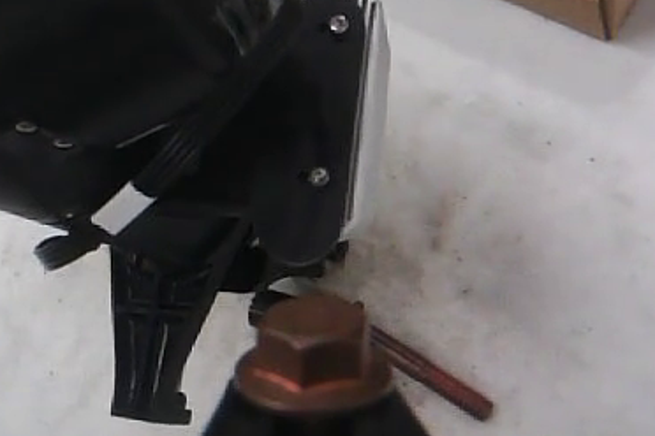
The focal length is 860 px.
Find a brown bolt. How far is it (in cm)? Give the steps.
Pixel: (314, 364)
Opposite edges: (313, 296), (313, 414)
Size in the image = 414 − 296 = 118 px
Actual size ≈ 1.5 cm
Depth = focal length × actual size / size in the image = 860 × 1.5 / 118 = 10.9 cm
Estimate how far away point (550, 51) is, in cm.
36.9
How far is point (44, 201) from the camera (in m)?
0.222
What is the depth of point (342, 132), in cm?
22.9
